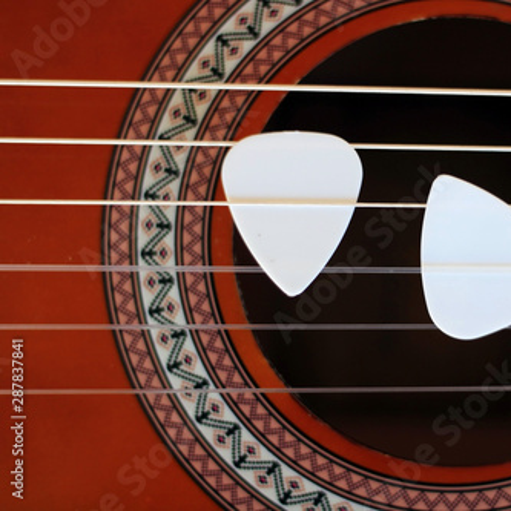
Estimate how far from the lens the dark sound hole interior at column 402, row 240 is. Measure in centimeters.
Close to 21.2 cm.
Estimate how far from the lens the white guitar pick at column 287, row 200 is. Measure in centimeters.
Close to 20.2 cm.
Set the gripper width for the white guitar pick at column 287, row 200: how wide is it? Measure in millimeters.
Close to 24 mm.
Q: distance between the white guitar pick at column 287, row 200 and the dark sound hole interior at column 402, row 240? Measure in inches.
~1.0 in
